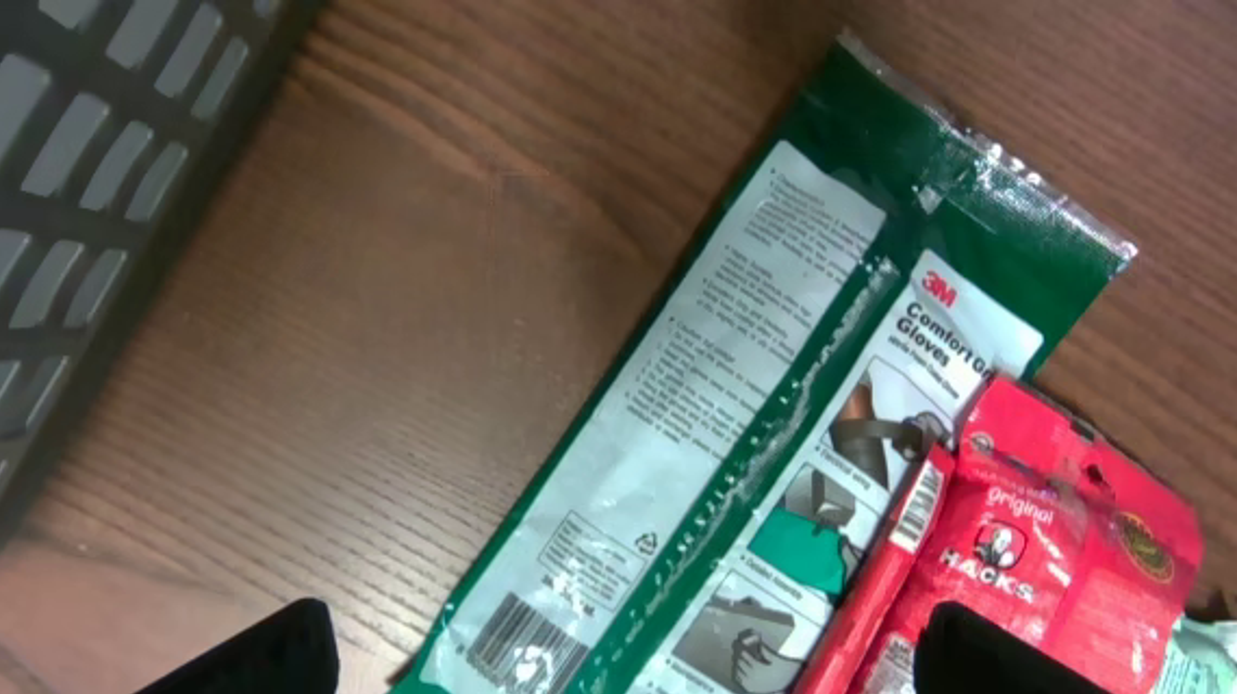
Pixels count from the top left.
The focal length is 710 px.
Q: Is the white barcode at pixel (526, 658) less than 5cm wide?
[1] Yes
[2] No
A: 1
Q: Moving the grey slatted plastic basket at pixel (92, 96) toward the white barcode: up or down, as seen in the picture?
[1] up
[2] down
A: 2
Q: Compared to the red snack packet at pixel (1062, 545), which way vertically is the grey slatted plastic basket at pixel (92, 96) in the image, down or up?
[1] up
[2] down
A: 1
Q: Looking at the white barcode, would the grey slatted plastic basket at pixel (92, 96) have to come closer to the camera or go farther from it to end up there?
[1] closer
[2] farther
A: 2
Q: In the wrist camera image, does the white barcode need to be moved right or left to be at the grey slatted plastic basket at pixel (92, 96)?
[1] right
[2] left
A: 2
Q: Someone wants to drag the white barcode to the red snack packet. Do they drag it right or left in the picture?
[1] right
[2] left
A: 1
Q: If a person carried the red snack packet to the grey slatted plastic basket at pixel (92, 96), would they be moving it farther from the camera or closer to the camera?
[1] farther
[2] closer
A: 2
